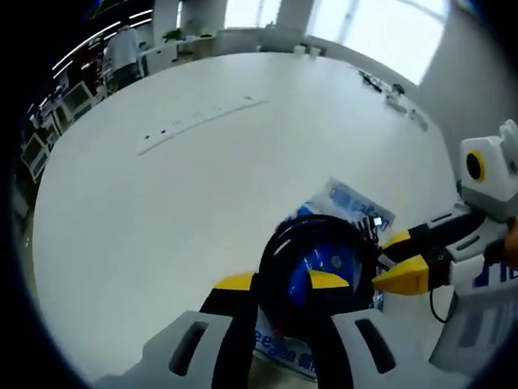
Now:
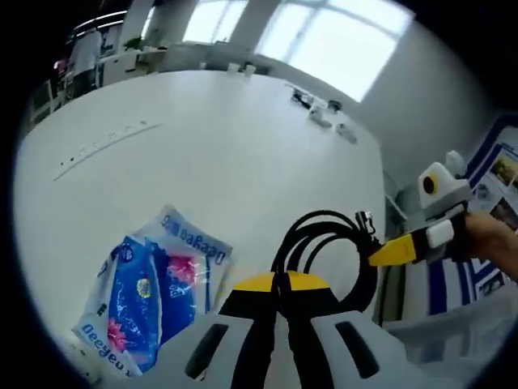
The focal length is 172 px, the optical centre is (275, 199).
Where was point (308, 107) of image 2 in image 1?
[380, 91]
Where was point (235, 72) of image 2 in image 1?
[301, 54]
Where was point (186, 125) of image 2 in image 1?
[296, 103]
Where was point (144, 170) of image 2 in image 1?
[278, 143]
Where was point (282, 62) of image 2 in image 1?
[337, 44]
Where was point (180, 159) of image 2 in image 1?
[311, 135]
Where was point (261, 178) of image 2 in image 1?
[380, 159]
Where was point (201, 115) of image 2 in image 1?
[303, 94]
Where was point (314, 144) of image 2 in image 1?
[401, 130]
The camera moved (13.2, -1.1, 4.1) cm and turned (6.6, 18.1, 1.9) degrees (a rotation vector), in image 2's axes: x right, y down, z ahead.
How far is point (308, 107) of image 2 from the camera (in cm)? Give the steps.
In image 1: (380, 91)
Lens distortion: too large to triangulate
Estimated depth ≈ 86.4 cm
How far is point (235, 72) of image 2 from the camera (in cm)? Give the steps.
In image 1: (301, 54)
Lens distortion: too large to triangulate
Estimated depth ≈ 87.6 cm
